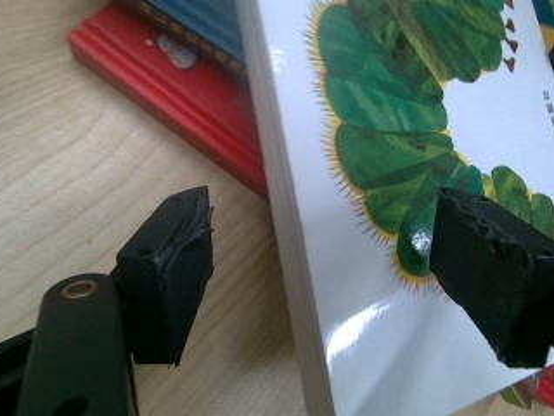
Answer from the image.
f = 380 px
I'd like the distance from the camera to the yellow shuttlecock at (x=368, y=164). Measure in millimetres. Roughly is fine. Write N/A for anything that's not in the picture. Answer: N/A
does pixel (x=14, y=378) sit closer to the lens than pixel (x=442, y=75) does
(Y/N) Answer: Y
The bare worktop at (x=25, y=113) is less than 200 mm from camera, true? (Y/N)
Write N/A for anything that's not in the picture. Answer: Y
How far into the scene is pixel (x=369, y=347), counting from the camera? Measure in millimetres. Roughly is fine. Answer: 80
